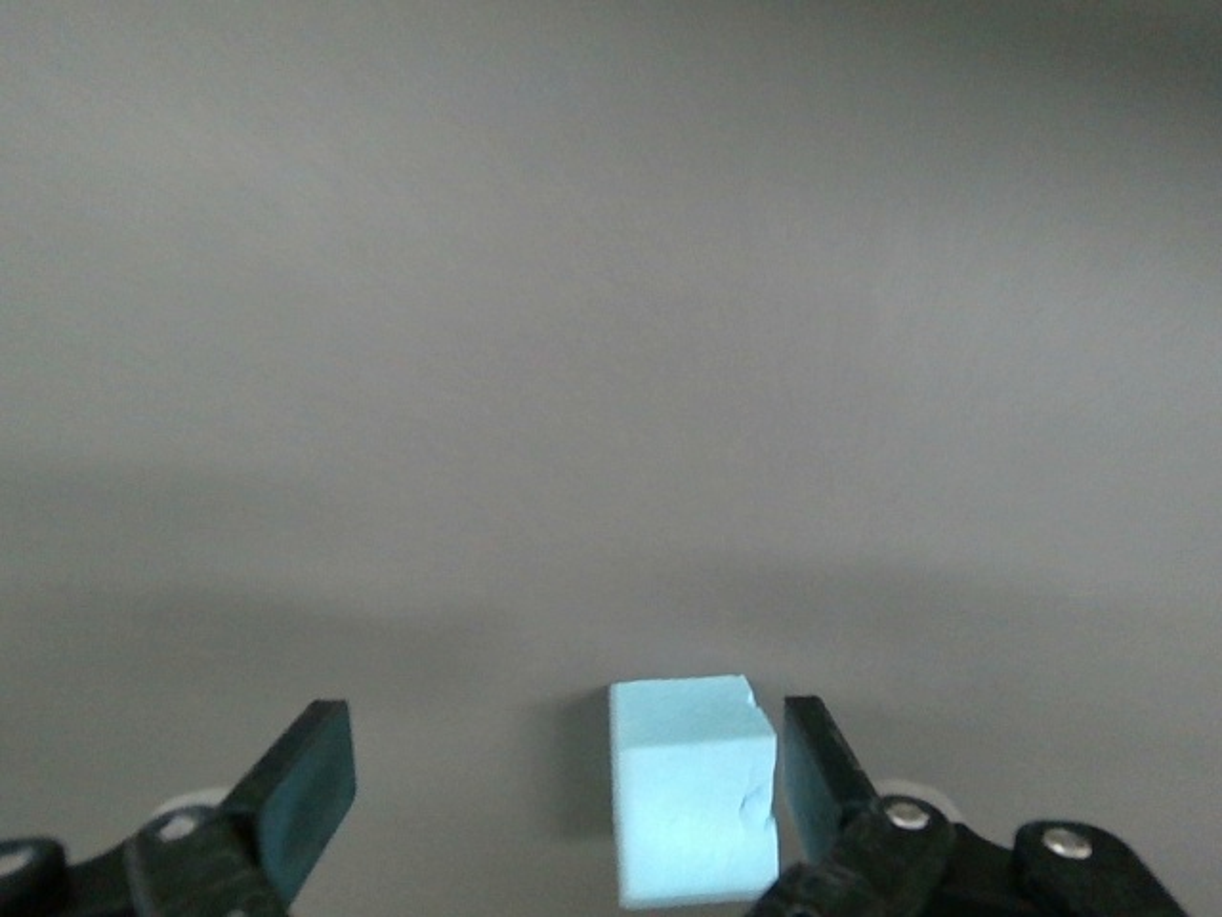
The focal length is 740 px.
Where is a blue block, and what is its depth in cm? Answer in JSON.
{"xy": [690, 788], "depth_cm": 25.4}
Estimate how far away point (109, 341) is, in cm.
30.3
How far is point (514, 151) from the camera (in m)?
0.302
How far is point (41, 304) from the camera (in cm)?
30.0
